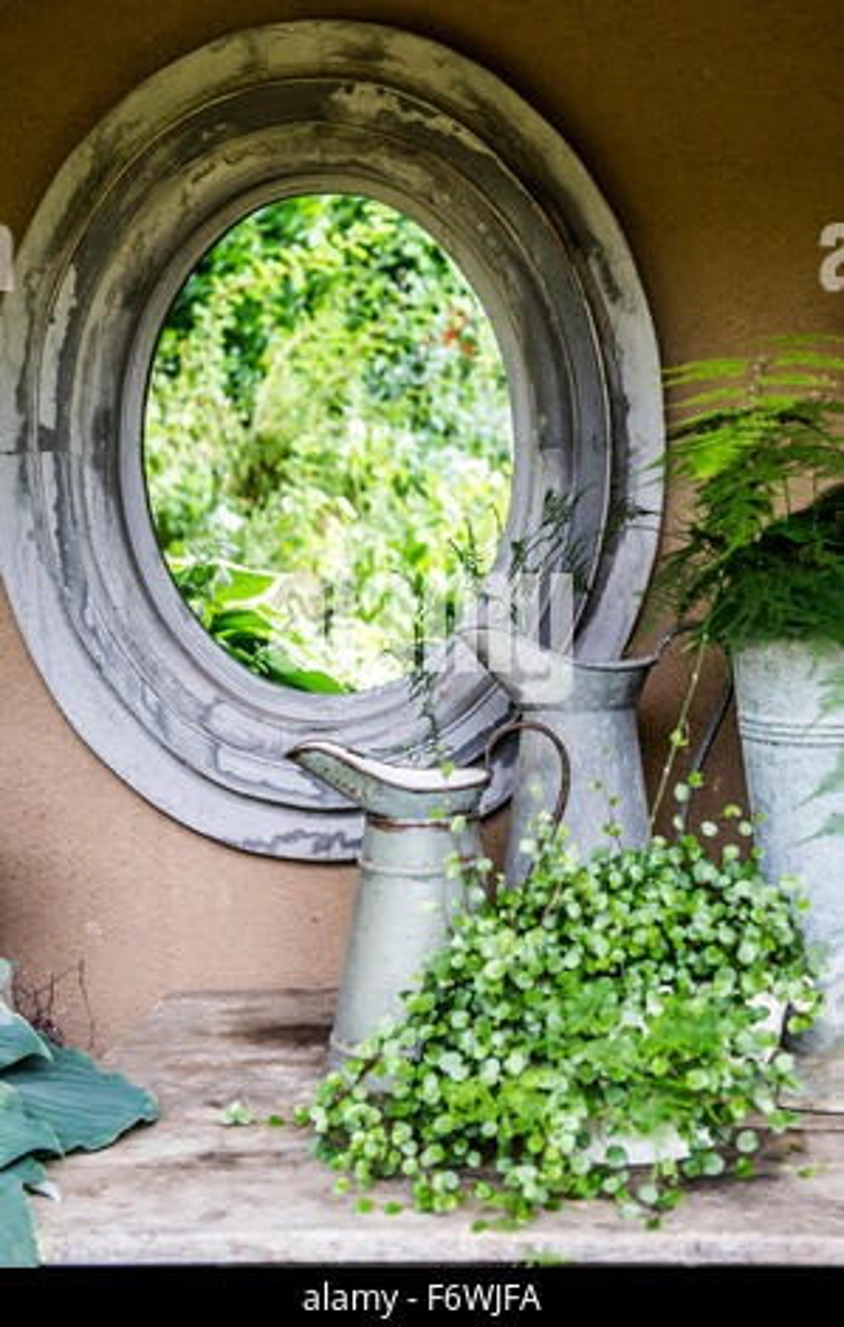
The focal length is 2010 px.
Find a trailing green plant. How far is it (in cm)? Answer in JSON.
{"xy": [580, 1034], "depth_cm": 156.4}
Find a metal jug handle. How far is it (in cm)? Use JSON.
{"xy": [712, 721], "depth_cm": 188.7}
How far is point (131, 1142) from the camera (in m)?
1.634
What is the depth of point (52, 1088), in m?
1.672
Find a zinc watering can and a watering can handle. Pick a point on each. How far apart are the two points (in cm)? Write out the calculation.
Zinc watering can: at (402, 871), depth ≈ 169.4 cm
Watering can handle: at (557, 746), depth ≈ 175.0 cm
Difference in the image plane ≈ 16.9 cm
Depth difference = 175.0 - 169.4 = 5.6 cm
Straight-line distance = sqrt(difference in the image plane^2 + depth difference^2) = sqrt(16.9^2 + 5.6^2) = 17.8 cm
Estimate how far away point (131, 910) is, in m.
2.143
